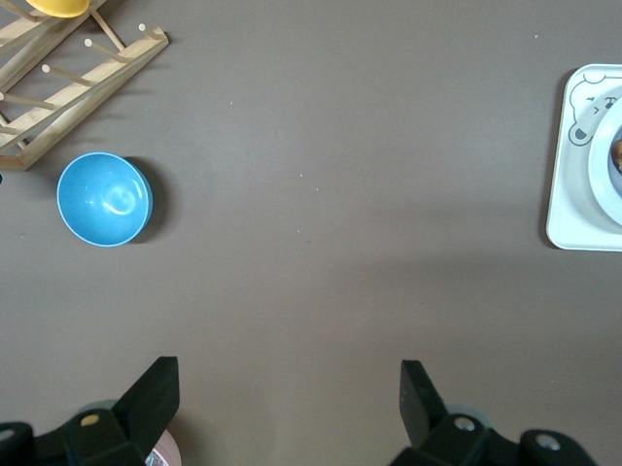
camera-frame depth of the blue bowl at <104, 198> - 57.2cm
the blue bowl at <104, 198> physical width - 13.1cm
